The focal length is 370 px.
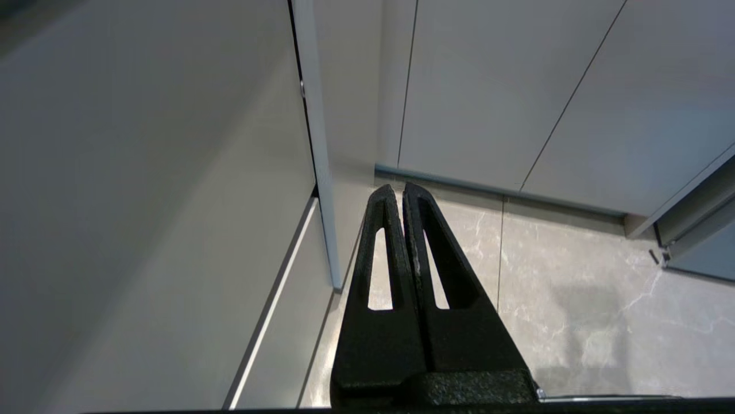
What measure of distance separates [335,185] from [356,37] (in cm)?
19.5

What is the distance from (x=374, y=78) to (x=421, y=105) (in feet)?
0.599

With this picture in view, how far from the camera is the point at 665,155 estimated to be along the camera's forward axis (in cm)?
76.3

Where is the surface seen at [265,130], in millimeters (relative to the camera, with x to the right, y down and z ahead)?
(-85, -68, 315)

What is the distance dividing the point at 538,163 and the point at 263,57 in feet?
2.466

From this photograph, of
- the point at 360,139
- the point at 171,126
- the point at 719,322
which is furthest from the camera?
the point at 719,322

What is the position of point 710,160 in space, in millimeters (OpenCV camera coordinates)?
(705, -104, 749)

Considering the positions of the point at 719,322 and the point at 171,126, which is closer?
the point at 171,126

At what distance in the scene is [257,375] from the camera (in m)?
0.413

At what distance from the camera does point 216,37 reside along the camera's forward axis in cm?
22.4

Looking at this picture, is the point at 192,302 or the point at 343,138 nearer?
the point at 192,302

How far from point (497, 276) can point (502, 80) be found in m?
0.475

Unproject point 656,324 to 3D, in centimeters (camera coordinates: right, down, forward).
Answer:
(68.6, 26.5, 86.5)

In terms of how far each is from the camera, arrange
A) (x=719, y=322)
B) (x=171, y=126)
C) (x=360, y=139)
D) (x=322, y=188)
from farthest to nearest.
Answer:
(x=719, y=322)
(x=360, y=139)
(x=322, y=188)
(x=171, y=126)

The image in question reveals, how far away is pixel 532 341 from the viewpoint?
849 millimetres

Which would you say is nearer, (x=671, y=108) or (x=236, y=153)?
(x=236, y=153)

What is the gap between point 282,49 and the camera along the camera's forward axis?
0.317m

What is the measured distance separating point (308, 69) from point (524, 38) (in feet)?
1.550

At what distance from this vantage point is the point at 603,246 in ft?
3.197

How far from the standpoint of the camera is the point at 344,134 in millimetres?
520

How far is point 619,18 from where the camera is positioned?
58.5 centimetres

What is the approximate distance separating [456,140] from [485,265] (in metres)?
0.330

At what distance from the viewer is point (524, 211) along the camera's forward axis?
103.9cm
